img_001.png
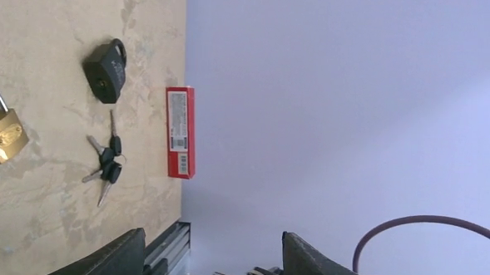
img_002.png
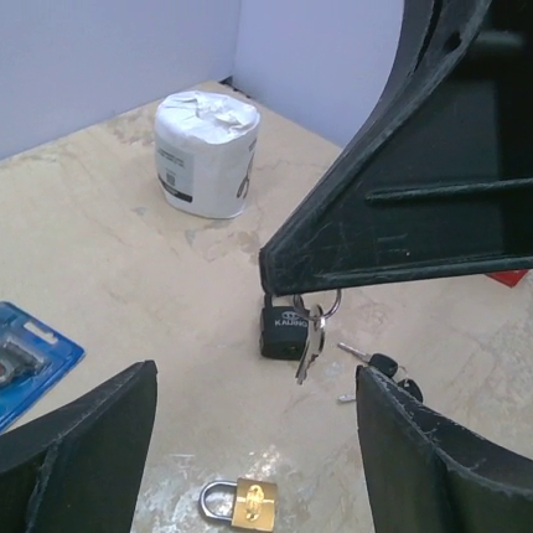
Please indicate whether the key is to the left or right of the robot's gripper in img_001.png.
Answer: left
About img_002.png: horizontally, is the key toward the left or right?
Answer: right
